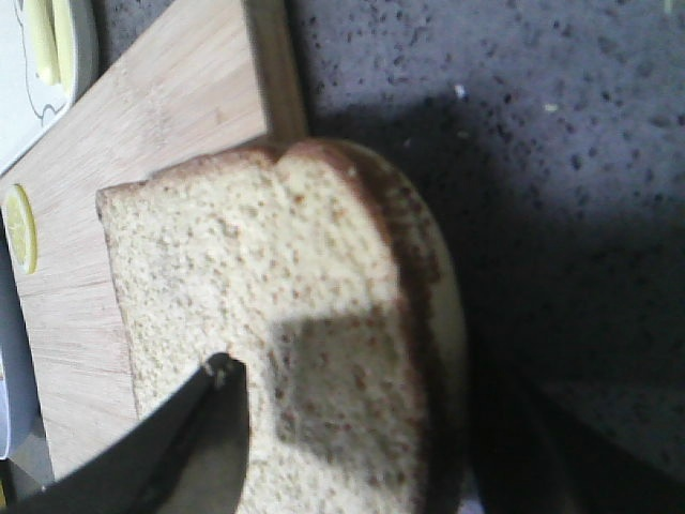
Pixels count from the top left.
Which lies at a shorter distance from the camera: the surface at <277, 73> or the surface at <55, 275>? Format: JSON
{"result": "surface at <277, 73>"}
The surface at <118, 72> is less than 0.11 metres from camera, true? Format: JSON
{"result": false}
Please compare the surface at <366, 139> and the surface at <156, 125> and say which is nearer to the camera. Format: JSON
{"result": "surface at <366, 139>"}
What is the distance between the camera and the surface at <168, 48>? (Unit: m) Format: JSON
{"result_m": 0.186}
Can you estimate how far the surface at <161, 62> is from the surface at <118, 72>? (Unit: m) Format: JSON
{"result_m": 0.036}
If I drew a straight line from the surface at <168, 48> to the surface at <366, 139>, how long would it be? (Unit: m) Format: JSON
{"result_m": 0.087}
